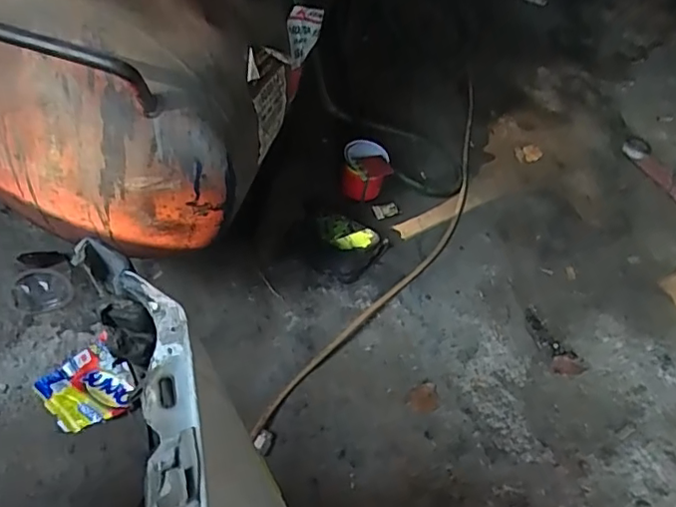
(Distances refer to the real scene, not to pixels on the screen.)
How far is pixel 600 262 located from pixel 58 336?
817 millimetres

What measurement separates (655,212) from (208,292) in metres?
0.79

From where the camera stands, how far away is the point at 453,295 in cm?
81.0

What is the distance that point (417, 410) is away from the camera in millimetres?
720

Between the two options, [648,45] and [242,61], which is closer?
[242,61]

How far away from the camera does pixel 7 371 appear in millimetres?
675

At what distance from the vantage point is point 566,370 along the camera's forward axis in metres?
0.79

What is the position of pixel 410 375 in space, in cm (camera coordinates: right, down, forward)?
(9.7, 16.3, 74.9)

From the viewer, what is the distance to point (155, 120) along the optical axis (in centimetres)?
44.5

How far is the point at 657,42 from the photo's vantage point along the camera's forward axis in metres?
1.40

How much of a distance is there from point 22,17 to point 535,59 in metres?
1.16

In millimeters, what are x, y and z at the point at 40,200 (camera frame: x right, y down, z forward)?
(-274, -49, 516)

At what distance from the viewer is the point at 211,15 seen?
0.51 m

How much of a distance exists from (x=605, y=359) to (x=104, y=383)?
26.77 inches

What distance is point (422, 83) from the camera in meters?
1.15

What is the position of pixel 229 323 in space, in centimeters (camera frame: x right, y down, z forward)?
(-14.8, 9.6, 76.7)

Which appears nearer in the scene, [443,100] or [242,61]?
[242,61]

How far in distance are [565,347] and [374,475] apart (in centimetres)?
34.8

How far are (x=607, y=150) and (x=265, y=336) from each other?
766 millimetres

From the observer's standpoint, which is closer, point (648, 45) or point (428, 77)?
point (428, 77)

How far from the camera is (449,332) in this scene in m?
0.78

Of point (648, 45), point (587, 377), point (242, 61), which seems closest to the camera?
point (242, 61)

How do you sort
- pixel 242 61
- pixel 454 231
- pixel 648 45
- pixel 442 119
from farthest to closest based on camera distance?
pixel 648 45
pixel 442 119
pixel 454 231
pixel 242 61
